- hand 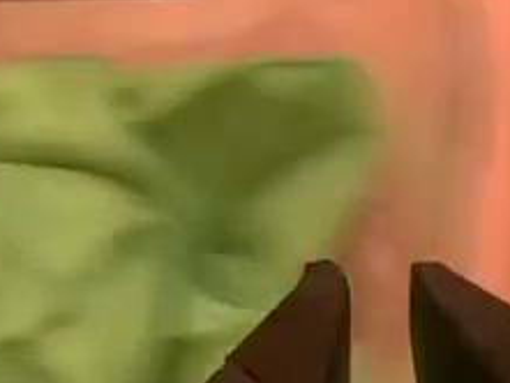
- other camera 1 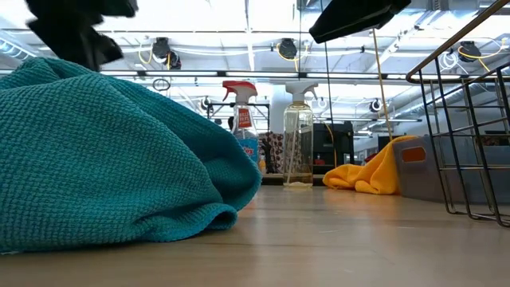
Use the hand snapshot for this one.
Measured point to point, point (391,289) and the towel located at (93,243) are 10 centimetres apart.
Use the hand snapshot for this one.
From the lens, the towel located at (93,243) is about 18 centimetres away.
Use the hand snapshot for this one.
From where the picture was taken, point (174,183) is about 19 centimetres away.
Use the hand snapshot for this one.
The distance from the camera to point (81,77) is 19 centimetres.
